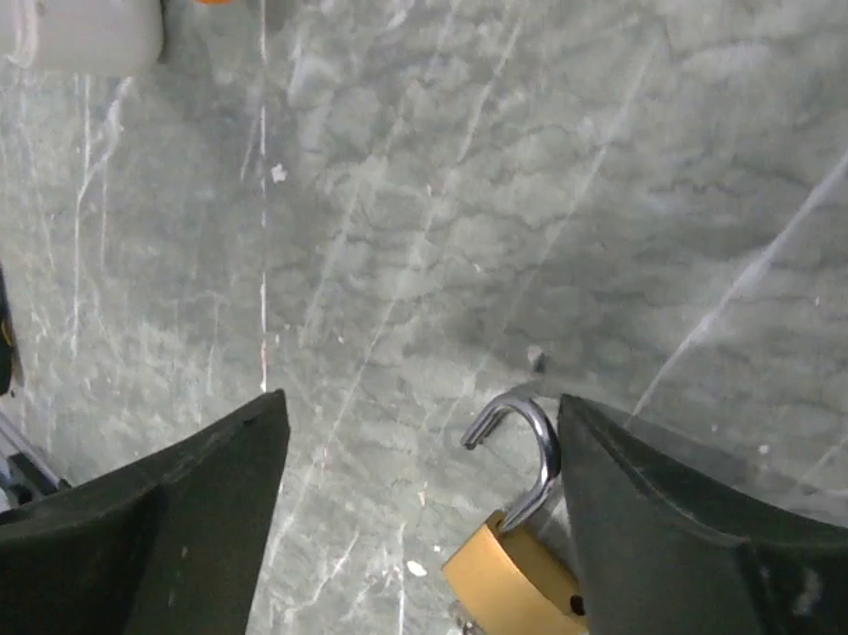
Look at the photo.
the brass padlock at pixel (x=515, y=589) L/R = right
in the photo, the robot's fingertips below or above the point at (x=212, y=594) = above
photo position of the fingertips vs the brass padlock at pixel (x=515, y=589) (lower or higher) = higher
